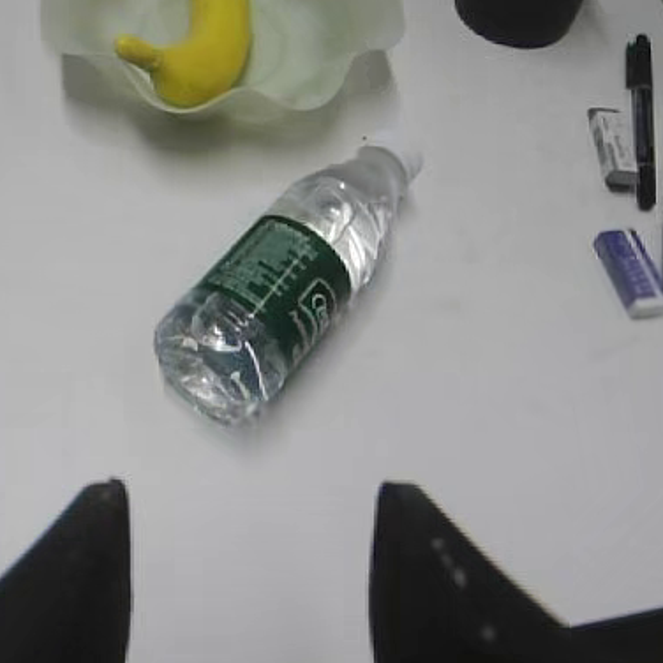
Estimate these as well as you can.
**how far away is the bottle from the camera in this shot
Round it.**
I'd estimate 36 centimeters.

**What's the span of the eraser @ [621, 251] along its longest direction? Round it.**
About 5 centimeters, I think.

**I'd like to know the width of the eraser @ [621, 251]. Round it.**
Somewhere near 2 centimeters.

**Is the breadth of the bottle smaller than 11 centimeters?**
yes

**Measure how far the eraser @ [621, 251] and the bottle @ [244, 327] are from each other. Round it.**
Around 22 centimeters.

**Range to the banana? Round it.**
Estimated at 45 centimeters.

